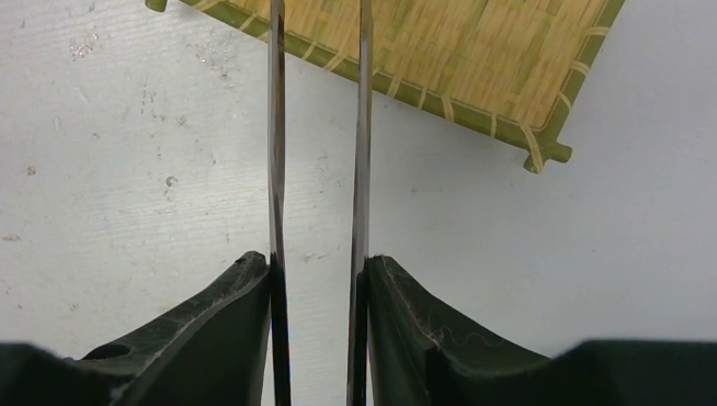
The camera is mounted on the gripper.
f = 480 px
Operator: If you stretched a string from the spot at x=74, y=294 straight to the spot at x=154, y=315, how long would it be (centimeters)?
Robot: approximately 5.0 cm
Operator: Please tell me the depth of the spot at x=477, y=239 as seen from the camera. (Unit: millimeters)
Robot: approximately 285 mm
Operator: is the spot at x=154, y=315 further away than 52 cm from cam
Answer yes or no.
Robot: no
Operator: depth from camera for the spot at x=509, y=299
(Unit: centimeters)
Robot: approximately 29.9 cm
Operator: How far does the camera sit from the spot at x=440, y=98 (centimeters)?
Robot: approximately 24.5 cm
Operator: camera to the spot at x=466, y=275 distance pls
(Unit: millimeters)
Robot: approximately 292 mm
